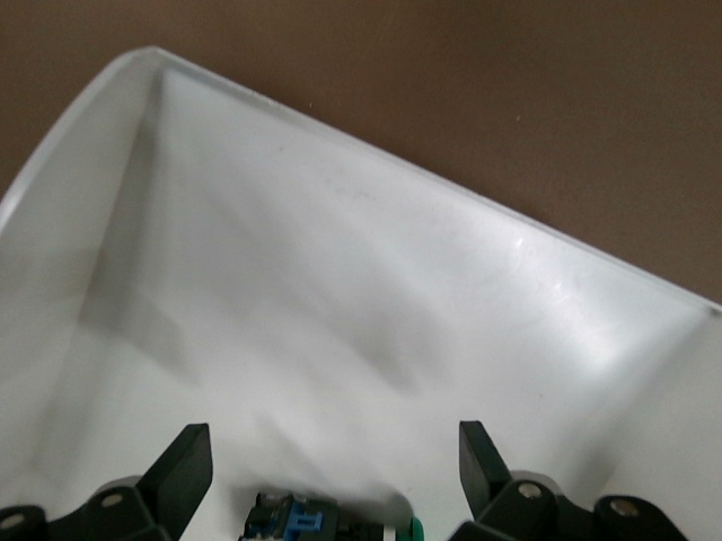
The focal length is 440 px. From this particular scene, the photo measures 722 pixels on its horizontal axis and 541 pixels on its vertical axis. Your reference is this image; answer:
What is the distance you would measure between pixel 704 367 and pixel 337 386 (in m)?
0.152

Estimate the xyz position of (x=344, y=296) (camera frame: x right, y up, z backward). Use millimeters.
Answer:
(-8, -10, -184)

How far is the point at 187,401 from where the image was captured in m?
0.195

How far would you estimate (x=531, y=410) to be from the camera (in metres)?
0.193

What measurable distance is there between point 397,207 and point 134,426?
15.4 cm

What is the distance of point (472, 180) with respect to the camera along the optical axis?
25.3 centimetres

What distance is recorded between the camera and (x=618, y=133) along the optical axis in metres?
0.243

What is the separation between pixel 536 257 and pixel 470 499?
9.6 cm

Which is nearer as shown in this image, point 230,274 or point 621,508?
point 621,508

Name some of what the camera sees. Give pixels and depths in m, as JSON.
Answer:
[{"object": "white tray floor", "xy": [339, 282], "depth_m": 0.182}, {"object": "button", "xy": [299, 524], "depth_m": 0.187}]

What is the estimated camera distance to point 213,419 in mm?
197

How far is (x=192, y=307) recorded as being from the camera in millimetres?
186

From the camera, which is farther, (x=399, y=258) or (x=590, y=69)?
(x=590, y=69)

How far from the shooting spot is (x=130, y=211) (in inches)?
7.02

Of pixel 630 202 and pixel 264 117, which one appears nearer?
pixel 264 117

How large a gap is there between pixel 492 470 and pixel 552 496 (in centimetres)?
1.7

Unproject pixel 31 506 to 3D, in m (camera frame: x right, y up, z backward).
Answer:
(-0.078, -0.055, -0.102)

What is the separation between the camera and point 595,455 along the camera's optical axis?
0.197 m
